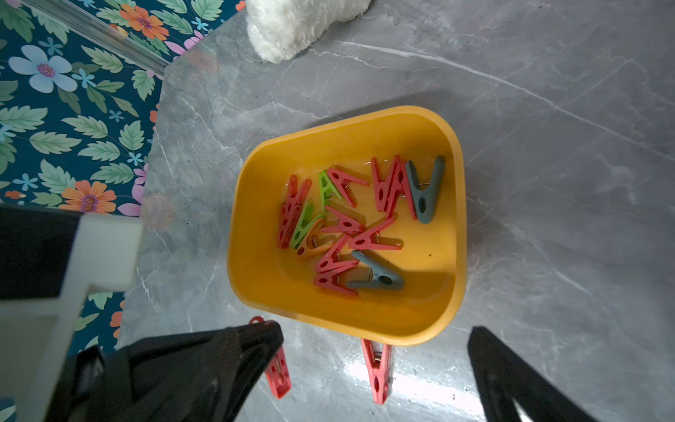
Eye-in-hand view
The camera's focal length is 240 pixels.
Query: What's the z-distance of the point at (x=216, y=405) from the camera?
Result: The estimated depth of the point at (x=216, y=405) from the camera is 8.8 centimetres.
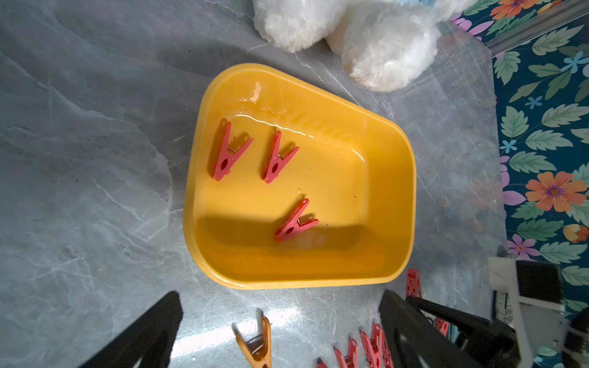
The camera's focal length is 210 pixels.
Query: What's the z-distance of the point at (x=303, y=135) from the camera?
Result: The estimated depth of the point at (x=303, y=135) from the camera is 25.4 centimetres.
